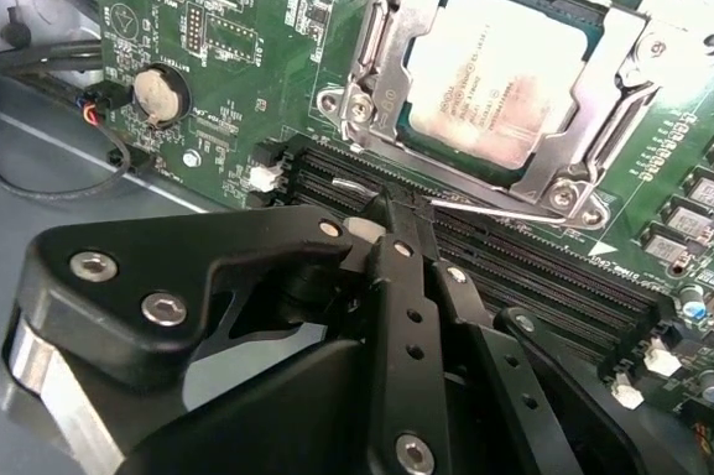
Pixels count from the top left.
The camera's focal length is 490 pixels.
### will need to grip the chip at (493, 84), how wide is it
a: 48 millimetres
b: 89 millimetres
a

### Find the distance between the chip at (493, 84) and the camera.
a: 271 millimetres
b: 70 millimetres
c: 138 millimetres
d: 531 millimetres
c

